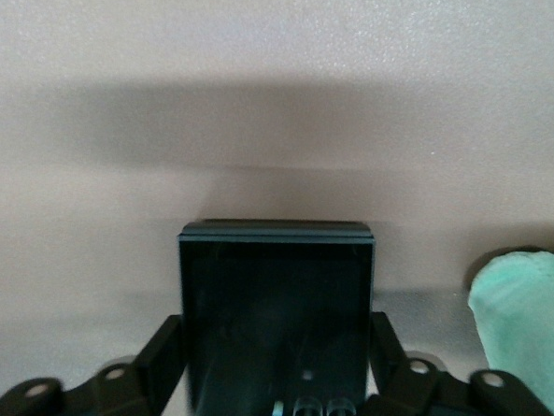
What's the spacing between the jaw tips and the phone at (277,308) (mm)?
32
